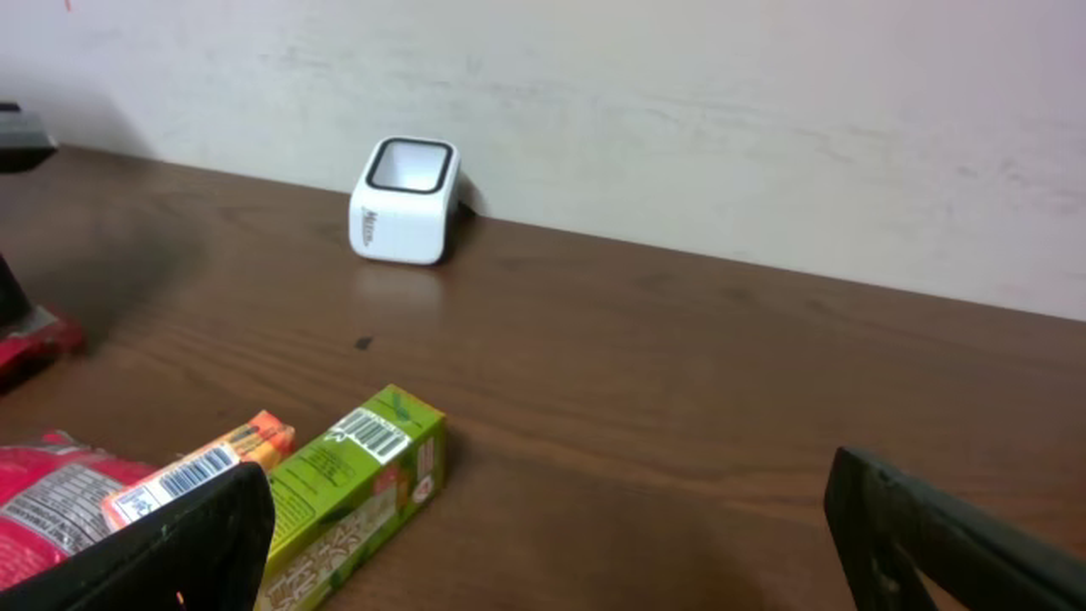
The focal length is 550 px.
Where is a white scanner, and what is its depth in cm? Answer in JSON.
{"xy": [404, 189], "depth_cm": 48.7}
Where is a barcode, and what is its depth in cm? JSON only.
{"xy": [201, 465], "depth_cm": 22.5}
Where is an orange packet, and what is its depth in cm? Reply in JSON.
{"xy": [258, 442], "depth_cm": 24.1}
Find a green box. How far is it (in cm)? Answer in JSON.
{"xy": [357, 482], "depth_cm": 22.1}
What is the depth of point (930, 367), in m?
0.441
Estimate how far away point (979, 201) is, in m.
0.494
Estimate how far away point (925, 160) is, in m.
0.488
